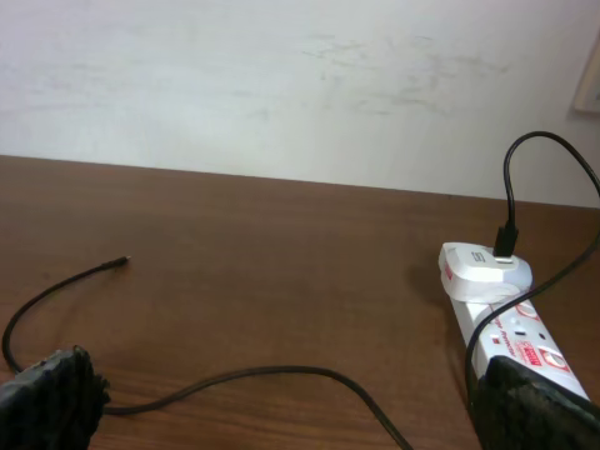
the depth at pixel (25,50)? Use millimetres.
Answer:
564
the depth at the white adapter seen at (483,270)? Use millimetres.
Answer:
347
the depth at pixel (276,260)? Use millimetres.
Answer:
438
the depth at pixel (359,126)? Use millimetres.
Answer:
584
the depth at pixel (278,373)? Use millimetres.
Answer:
307
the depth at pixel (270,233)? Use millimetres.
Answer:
488
